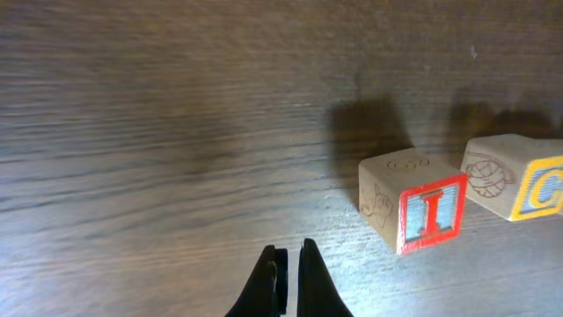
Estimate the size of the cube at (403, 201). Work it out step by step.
Real size ≈ 4.4 cm
Edge pixels: (361, 212), (466, 186)
Size in pixels = √((466 - 361)² + (212 - 186)²) = 108 px
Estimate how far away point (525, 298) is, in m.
0.212
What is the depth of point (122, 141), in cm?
10.0
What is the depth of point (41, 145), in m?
0.094
